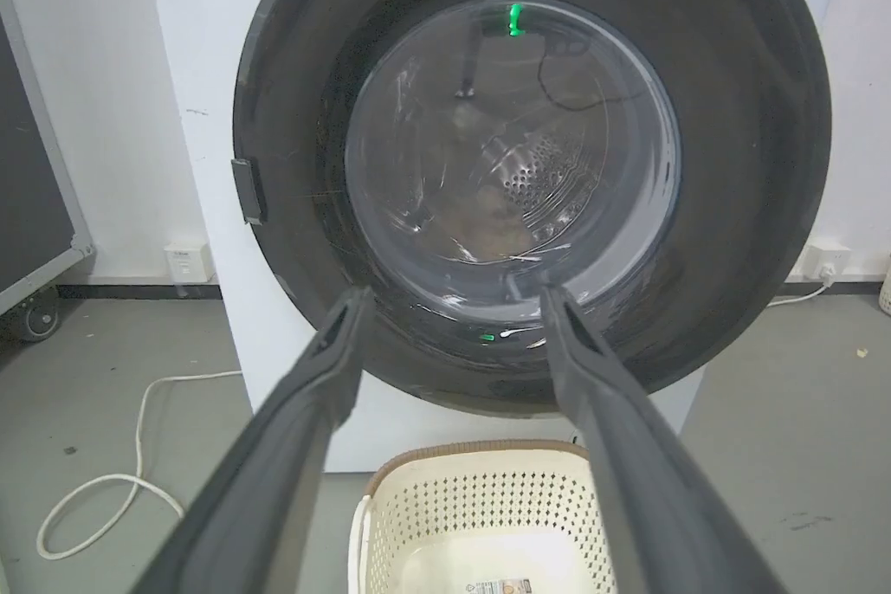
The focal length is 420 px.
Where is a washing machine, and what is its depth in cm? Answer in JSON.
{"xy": [477, 133], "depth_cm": 44.5}
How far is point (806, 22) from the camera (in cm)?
29.7
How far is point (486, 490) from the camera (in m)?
0.56
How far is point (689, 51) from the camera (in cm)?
35.1
